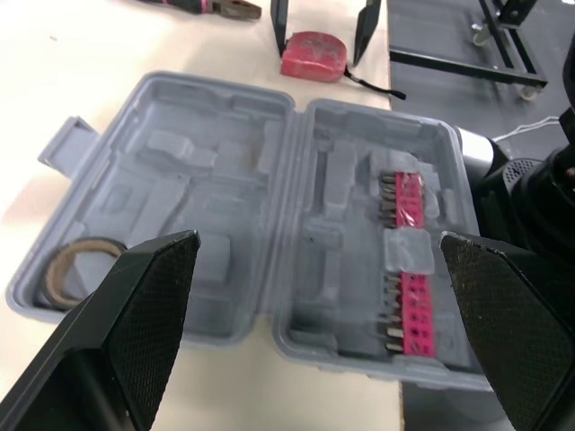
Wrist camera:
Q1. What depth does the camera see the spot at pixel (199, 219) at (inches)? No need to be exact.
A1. 9in

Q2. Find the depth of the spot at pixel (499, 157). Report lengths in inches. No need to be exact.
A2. 15in

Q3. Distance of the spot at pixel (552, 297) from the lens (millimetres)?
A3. 61mm

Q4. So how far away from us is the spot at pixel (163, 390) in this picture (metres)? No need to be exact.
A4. 0.07m

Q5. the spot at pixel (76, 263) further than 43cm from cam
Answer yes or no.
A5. no

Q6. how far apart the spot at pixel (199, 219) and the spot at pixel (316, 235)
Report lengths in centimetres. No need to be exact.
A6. 7cm

